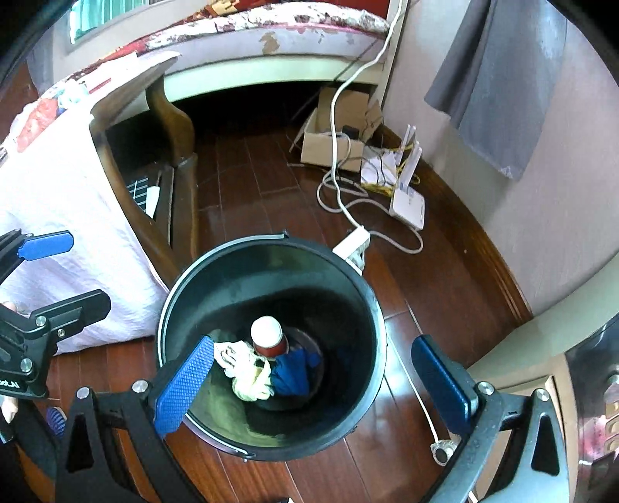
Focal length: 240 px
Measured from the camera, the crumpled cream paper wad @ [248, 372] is 34.3 cm away.
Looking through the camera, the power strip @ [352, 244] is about 49.9 cm away.
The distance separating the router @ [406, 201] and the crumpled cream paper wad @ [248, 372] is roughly 58.8 cm.
